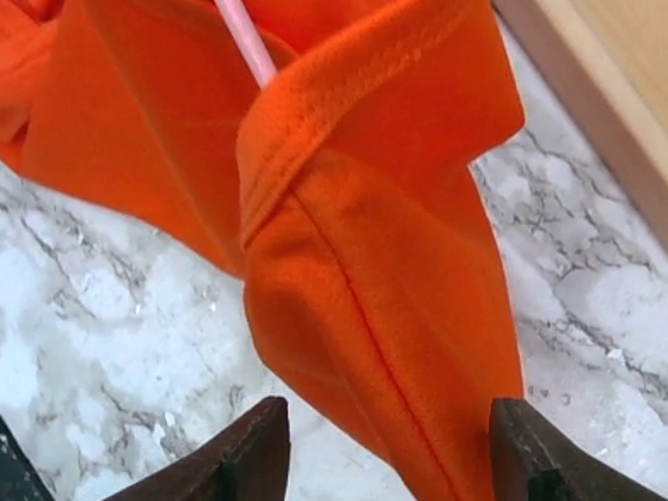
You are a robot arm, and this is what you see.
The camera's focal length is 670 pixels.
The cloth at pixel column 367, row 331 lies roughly 2 centimetres from the fingertips.
